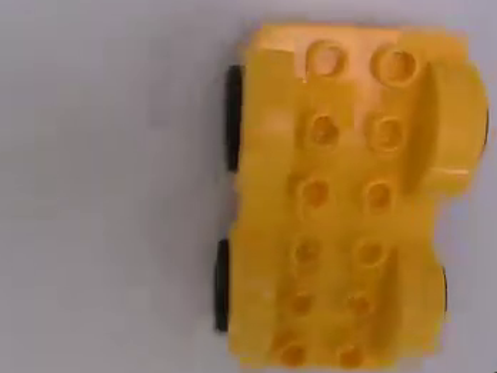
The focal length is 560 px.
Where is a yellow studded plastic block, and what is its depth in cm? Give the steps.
Position in the image: (367, 119)
Endpoints: (237, 191), (437, 205)
Span in the image = sqrt((437 - 237)^2 + (205 - 191)^2) = 200 px
True span: about 5.0 cm
Distance from the camera = focal length * true span / span in the image = 560 * 5.0 / 200 = 14.0 cm
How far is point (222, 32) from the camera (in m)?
0.142
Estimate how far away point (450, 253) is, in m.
0.166
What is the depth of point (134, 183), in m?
0.156
